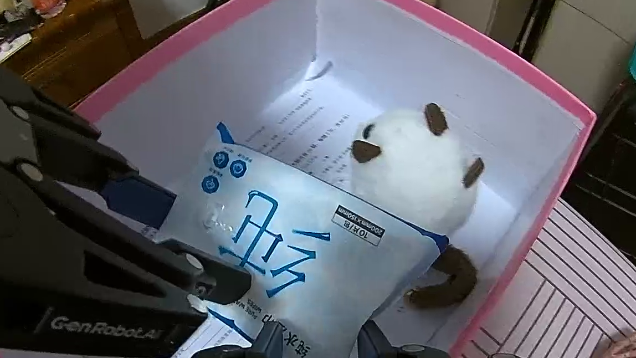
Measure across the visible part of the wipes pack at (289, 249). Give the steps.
Physical span ≈ 7.3 cm
Endpoints: (236, 330), (332, 185)
Span in pixels = sqrt((332 - 236)^2 + (330 - 185)^2) = 174 px
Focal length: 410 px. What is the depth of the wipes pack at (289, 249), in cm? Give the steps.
Depth = focal length * physical span / span in pixels = 410 * 7.3 / 174 = 17.2 cm
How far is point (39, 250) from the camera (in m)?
0.067
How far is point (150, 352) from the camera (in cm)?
10.0
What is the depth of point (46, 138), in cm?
12.0
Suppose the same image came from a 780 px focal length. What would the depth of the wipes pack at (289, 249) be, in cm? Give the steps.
Depth = focal length * physical span / span in pixels = 780 * 7.3 / 174 = 32.7 cm
